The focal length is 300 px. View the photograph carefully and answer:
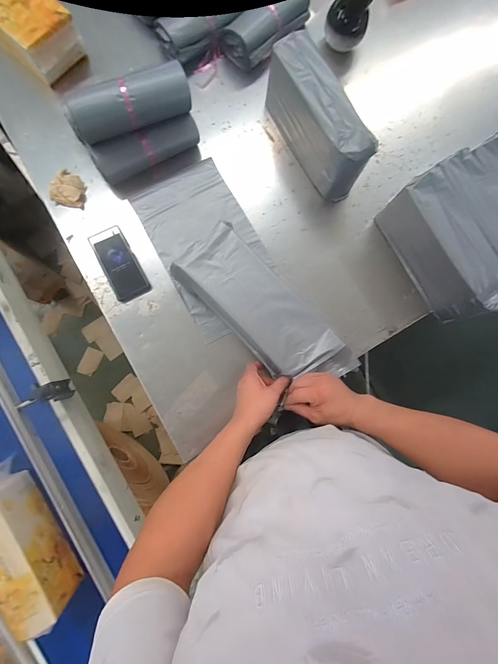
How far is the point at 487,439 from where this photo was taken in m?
0.398

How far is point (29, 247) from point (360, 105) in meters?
1.580

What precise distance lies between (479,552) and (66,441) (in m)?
0.848

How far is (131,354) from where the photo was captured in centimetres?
65.1

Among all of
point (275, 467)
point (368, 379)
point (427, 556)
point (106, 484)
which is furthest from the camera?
point (368, 379)

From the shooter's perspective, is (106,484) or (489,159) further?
(106,484)

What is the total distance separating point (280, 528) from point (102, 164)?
0.754 metres

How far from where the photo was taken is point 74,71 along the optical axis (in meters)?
0.761

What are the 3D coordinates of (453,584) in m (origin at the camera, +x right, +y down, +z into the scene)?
(0.131, 0.162, 0.190)

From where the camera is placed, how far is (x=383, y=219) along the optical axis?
69.4 centimetres

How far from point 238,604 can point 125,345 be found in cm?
53.4

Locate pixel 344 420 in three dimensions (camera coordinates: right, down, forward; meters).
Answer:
(0.167, 0.154, 0.520)

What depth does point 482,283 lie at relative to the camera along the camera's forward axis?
57.6 cm

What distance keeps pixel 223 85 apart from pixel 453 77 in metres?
0.641

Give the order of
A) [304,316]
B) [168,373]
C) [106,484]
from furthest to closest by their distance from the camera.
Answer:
[106,484] → [168,373] → [304,316]

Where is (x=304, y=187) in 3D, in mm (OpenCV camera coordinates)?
(136, -355, 727)

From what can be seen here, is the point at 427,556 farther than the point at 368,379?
No

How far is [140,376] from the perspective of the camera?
0.646 metres

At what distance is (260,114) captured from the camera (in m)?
0.754

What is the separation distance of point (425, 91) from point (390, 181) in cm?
29.8

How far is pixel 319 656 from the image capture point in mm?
179

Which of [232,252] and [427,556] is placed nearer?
[427,556]

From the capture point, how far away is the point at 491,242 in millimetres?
592
